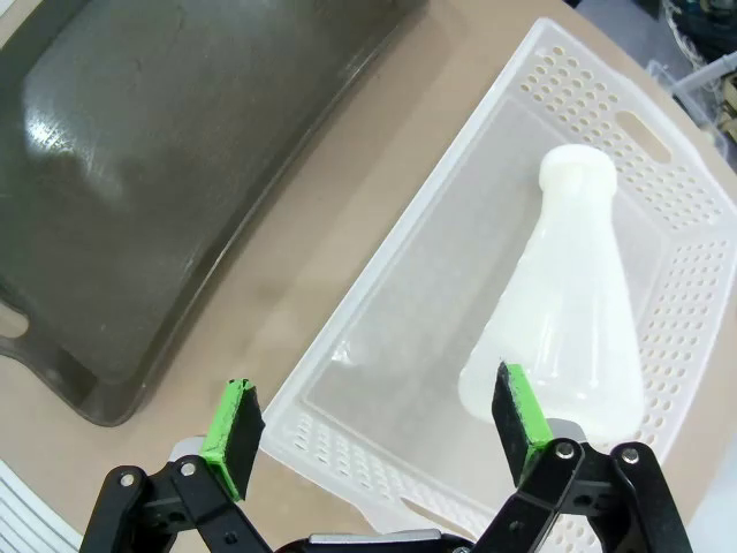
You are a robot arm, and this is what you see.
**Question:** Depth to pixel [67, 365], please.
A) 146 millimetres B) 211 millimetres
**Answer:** B)

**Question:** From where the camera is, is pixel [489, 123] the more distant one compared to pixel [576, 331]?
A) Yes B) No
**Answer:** A)

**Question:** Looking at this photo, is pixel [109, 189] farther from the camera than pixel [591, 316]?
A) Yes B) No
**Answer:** A)

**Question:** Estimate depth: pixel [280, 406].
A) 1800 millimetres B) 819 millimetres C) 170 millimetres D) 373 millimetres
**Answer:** C)

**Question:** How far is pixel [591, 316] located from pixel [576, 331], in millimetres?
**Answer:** 12 millimetres

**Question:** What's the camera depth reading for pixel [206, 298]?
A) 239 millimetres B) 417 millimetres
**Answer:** A)

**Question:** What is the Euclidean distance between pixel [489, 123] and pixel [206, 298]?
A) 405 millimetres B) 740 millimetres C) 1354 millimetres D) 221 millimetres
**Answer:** D)

